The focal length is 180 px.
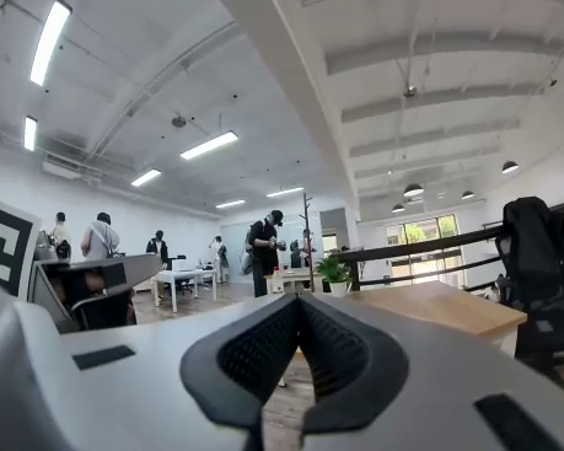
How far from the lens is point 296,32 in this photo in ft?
4.782

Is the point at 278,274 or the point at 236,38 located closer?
the point at 278,274

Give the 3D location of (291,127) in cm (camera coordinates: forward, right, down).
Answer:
(389.3, 20.3, -225.6)

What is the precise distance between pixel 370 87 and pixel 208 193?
6.548m

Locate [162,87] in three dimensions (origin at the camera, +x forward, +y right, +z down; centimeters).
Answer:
(214.2, -188.2, -203.3)

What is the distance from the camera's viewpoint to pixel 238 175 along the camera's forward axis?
6.319 metres

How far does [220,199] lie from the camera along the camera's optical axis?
296.80 inches

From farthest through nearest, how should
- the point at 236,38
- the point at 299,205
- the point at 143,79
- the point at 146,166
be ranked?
1. the point at 299,205
2. the point at 146,166
3. the point at 143,79
4. the point at 236,38

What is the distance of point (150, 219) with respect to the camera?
5475mm

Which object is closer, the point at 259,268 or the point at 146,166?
the point at 259,268

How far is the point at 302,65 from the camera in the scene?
889 mm

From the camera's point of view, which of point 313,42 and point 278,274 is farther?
point 313,42

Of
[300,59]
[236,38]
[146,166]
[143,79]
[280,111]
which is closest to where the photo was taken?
[300,59]

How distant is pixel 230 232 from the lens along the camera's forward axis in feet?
23.674

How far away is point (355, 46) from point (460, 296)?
3.183 m

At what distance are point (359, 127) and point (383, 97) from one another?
3.270 feet

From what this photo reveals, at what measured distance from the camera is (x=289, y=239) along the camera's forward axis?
678.5cm

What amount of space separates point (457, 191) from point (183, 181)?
33.261 feet

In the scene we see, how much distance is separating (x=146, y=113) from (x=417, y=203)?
826.5cm

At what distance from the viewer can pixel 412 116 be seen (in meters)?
3.295

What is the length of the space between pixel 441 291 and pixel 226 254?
7108 mm

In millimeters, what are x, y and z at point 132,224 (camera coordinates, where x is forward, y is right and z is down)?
(4912, -4573, 66)

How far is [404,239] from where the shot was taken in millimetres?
5749
